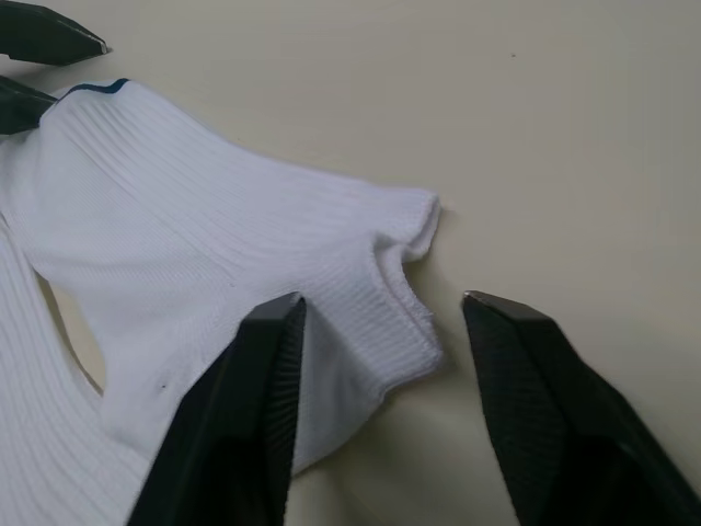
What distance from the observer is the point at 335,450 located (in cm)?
9.5

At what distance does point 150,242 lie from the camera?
13.3 cm

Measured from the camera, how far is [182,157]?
14.9 centimetres

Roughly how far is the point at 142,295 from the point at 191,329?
0.90 inches

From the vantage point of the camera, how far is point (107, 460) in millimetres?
107

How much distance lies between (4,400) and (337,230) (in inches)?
4.77

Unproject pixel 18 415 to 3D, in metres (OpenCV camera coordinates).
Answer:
(-0.103, 0.048, 0.131)

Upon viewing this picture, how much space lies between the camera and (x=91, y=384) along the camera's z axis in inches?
4.76

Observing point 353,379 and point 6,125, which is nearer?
point 353,379

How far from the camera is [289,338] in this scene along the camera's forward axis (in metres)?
0.075

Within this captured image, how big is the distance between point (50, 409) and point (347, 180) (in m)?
0.113

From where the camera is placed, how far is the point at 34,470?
121 mm

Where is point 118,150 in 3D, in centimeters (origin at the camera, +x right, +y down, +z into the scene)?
(-8.8, -4.2, 16.1)

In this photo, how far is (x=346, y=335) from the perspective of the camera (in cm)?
9.5

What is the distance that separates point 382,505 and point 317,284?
0.049 metres

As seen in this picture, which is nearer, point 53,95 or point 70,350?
point 70,350

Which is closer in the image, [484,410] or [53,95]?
[484,410]

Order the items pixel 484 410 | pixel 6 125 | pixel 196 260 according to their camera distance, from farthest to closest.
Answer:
pixel 6 125 > pixel 196 260 > pixel 484 410

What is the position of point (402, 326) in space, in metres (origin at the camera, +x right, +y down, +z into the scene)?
(0.011, 0.014, 0.090)

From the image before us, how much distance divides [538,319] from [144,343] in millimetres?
101

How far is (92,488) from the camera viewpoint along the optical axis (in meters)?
0.109

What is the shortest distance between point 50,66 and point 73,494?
216 millimetres

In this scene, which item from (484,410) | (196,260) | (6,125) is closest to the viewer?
(484,410)
